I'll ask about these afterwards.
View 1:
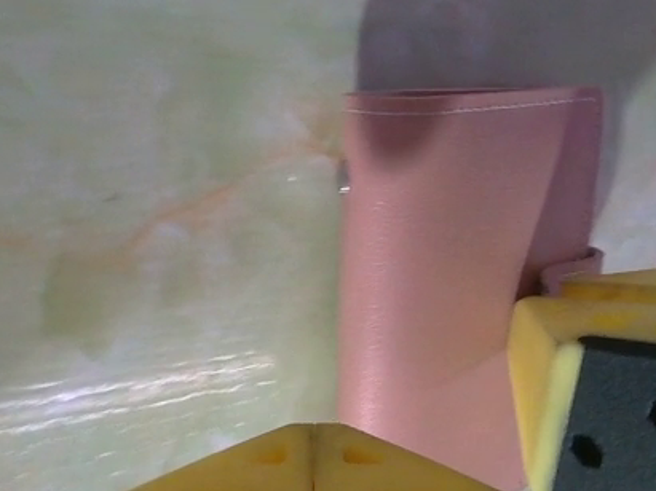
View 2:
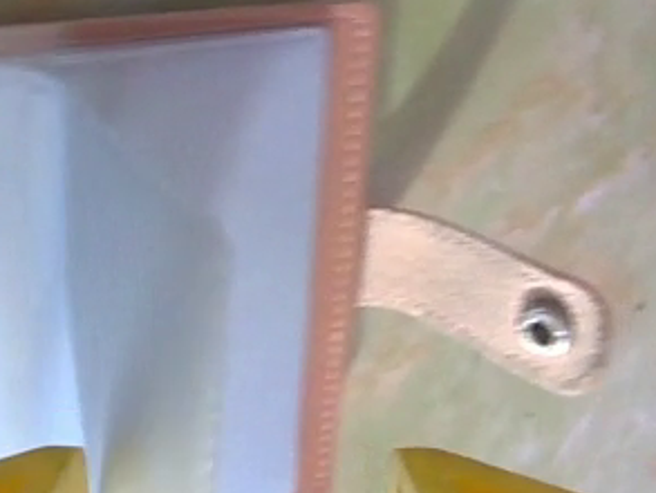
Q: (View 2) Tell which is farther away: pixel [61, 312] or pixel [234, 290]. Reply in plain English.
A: That's pixel [234, 290].
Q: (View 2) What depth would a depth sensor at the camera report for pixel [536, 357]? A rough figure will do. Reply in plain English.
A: 16 centimeters from the camera.
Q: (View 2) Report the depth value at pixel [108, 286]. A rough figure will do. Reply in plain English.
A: About 12 centimeters.
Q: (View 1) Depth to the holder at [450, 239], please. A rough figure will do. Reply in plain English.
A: The holder at [450, 239] sits about 13 centimeters away.
